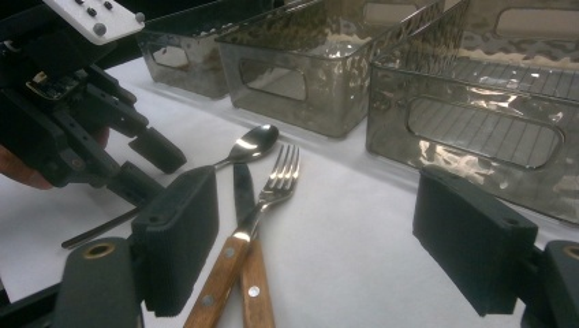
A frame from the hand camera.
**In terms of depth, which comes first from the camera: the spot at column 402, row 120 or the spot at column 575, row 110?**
the spot at column 575, row 110

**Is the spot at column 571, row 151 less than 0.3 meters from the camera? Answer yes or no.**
yes

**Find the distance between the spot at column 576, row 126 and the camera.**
0.151 meters

